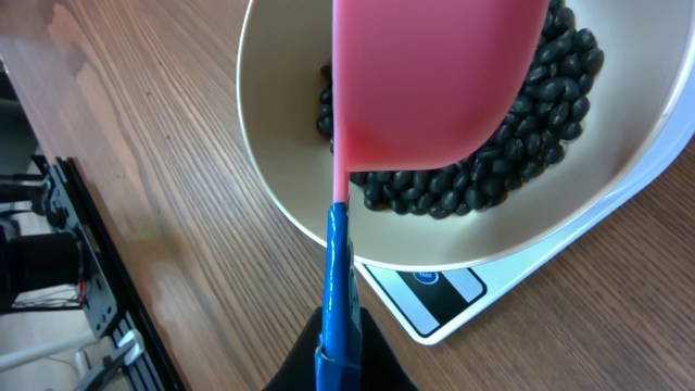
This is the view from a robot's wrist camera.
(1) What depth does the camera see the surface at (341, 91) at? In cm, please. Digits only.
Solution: 8.0
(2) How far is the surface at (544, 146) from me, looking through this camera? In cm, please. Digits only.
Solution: 15.3
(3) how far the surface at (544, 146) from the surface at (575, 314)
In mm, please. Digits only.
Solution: 103
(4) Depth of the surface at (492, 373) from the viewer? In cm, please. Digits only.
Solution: 21.3
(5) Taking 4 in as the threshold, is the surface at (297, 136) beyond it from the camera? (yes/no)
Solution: Yes
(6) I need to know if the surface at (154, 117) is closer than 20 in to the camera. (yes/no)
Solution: Yes
